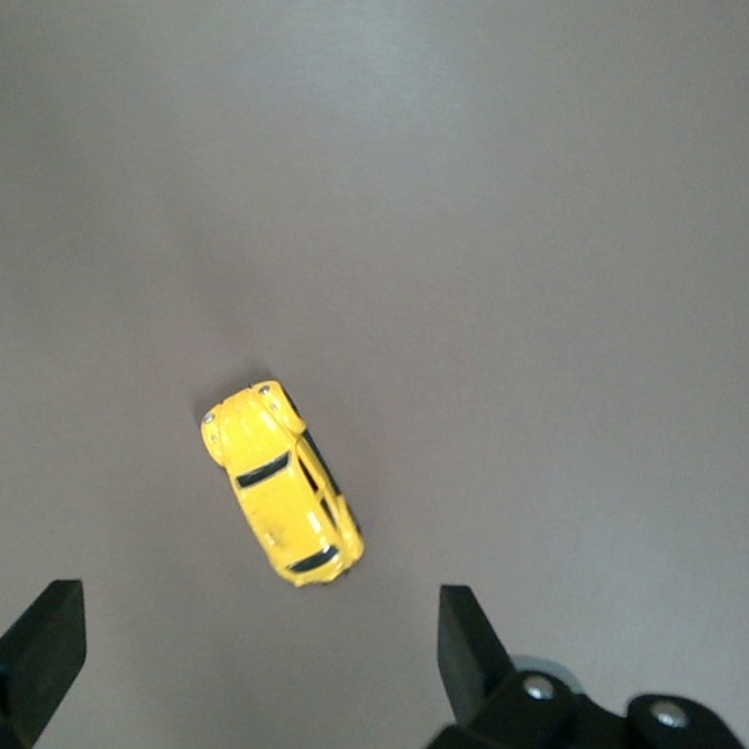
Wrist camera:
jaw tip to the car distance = 110 mm.
